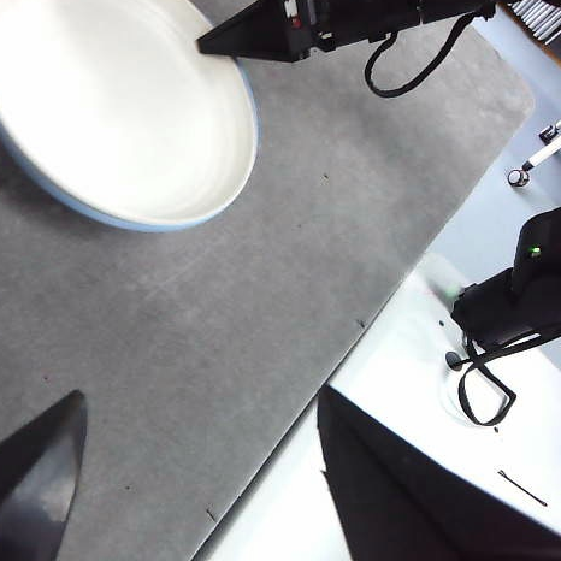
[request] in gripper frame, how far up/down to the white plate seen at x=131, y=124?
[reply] up 30 millimetres
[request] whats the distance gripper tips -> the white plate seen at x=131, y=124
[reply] approx. 339 millimetres
